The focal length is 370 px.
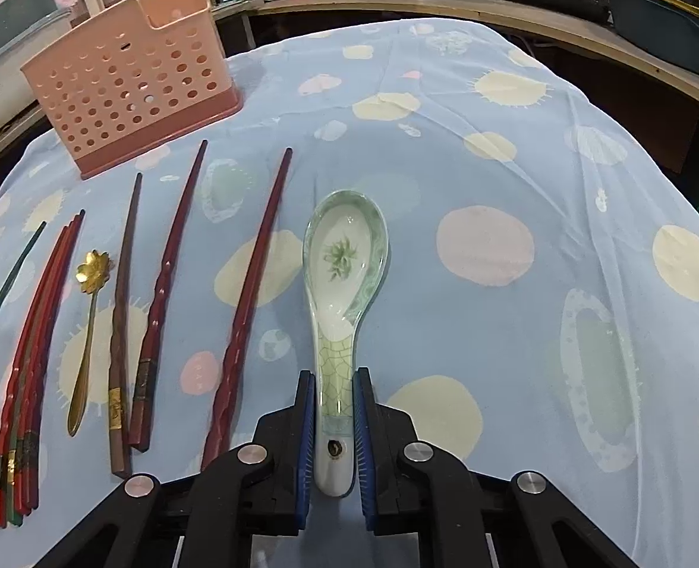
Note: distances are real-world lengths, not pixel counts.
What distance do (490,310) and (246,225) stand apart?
0.433 ft

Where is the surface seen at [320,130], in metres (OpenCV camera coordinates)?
(-0.020, -0.108, 0.245)

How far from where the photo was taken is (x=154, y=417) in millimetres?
128

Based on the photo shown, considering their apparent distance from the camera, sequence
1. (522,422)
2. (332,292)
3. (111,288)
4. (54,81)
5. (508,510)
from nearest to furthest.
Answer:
(508,510), (522,422), (332,292), (111,288), (54,81)

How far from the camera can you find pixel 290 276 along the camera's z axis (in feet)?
0.541

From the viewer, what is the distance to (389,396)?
0.123m

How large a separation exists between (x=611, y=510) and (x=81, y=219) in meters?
0.364

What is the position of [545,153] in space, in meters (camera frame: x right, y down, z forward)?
(0.121, -0.080, 0.193)

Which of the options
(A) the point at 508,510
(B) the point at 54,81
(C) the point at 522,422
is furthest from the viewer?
(B) the point at 54,81

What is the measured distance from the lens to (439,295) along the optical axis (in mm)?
146

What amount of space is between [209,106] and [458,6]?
1.490 feet

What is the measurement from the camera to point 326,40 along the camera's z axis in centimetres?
36.9

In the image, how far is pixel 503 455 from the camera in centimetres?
10.2

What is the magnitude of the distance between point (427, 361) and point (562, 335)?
55mm

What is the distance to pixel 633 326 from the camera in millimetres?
117

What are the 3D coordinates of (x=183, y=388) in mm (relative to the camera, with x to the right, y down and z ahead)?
(-68, 43, 136)

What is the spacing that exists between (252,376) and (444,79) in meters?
0.280

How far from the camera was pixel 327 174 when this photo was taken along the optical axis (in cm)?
20.9

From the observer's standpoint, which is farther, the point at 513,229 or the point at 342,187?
the point at 342,187

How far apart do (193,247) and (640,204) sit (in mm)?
253

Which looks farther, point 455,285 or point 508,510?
point 455,285

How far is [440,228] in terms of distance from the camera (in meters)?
0.169

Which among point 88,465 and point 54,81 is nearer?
point 88,465
